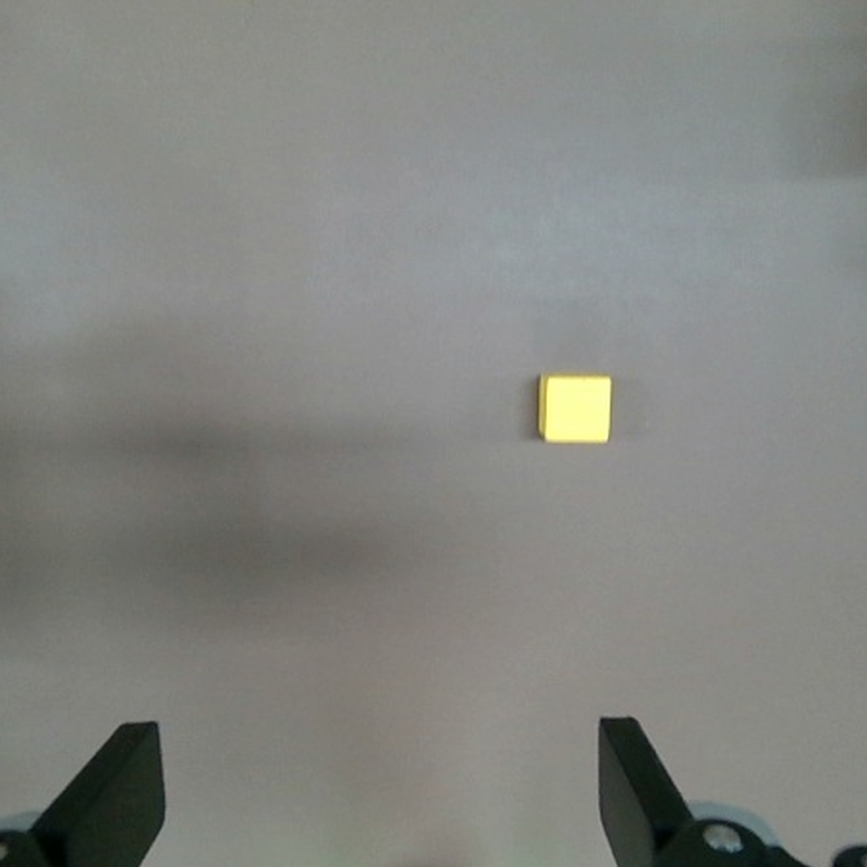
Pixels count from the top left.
Question: What vertical correction in the tool frame aligns the tool tip with the yellow block?
1. up by 0.059 meters
2. down by 0.059 meters
Answer: 1

Question: Compute the distance along the gripper's forward axis from the finger tips to the yellow block.
1. 0.256 meters
2. 0.424 meters
3. 0.155 meters
4. 0.094 meters
Answer: 2

Question: State the lateral offset of the yellow block with respect to the gripper tips.
1. right by 0.128 meters
2. left by 0.128 meters
Answer: 1

